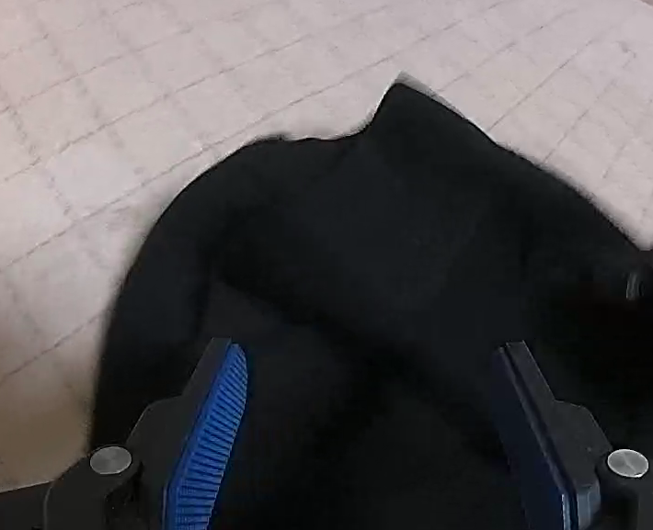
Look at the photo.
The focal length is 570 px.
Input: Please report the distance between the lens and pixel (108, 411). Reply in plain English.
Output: The distance between the lens and pixel (108, 411) is 16.1 centimeters.
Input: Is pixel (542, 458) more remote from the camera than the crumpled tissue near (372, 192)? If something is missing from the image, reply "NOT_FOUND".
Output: NOT_FOUND
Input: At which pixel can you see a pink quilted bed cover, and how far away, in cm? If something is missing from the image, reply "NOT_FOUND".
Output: (5, 135), 20.6 centimeters
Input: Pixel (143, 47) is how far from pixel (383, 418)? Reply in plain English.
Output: The distance separating pixel (383, 418) and pixel (143, 47) is roughly 20.6 centimeters.
